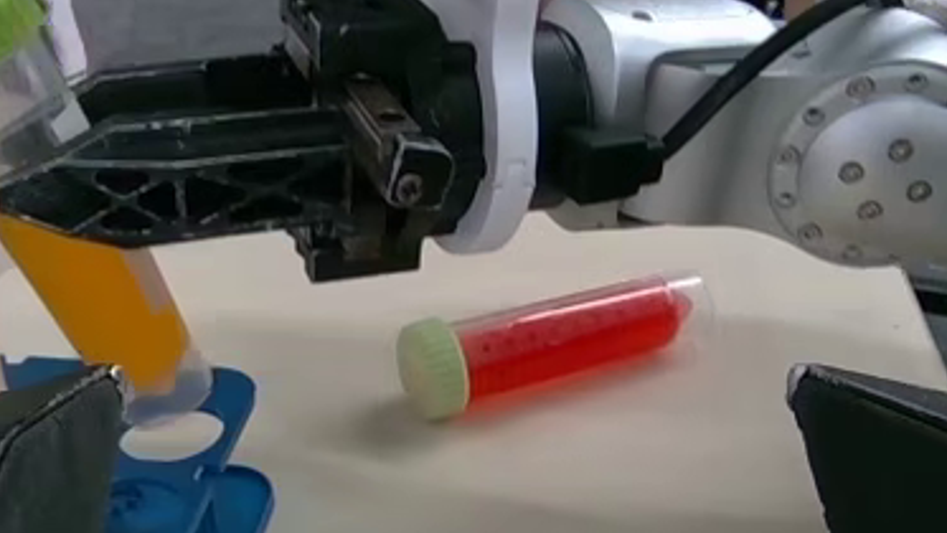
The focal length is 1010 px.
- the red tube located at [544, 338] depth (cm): 35.6
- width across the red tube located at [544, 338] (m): 0.029
